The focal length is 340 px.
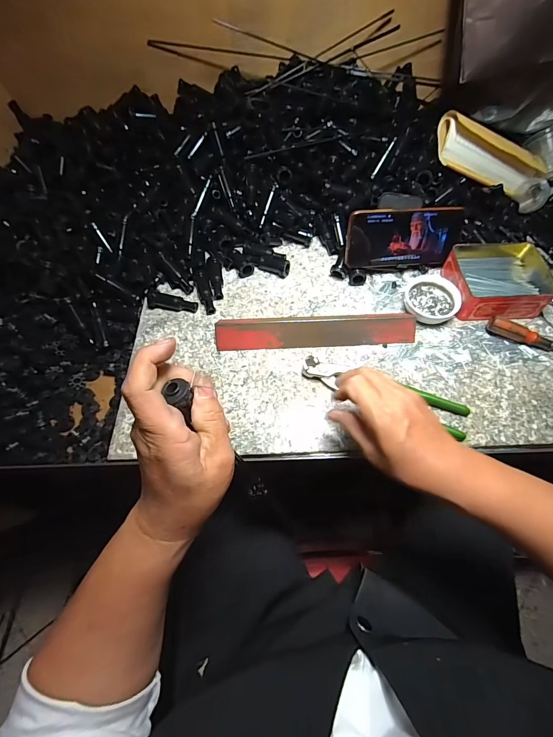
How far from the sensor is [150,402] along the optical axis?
8.05 inches

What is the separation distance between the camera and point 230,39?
1.705ft

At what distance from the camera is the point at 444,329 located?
0.45 m

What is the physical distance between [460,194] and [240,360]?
1.374 feet

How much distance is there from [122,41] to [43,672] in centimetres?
77.9

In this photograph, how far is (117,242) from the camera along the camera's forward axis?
1.644 ft

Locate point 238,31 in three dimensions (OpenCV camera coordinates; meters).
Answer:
(-0.057, -0.524, 0.511)

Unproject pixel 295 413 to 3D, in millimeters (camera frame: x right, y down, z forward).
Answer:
(25, 52, 403)

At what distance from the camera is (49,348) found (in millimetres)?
451

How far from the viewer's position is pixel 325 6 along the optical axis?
0.48 meters

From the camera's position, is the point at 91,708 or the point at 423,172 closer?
the point at 91,708

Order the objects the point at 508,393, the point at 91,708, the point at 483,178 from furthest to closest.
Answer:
the point at 483,178 > the point at 508,393 > the point at 91,708

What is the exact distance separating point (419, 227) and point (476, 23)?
27.3 cm

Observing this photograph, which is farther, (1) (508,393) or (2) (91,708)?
(1) (508,393)

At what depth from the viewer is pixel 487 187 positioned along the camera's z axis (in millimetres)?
524

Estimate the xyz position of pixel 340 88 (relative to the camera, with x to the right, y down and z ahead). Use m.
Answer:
(0.098, -0.427, 0.494)

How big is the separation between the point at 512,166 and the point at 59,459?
785 mm

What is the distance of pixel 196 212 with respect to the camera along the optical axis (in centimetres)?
51.0

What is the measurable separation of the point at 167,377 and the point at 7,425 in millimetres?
302

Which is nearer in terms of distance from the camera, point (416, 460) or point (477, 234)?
point (416, 460)

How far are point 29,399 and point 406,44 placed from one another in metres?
0.76

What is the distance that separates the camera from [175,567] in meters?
0.25

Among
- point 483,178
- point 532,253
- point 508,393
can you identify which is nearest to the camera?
point 508,393
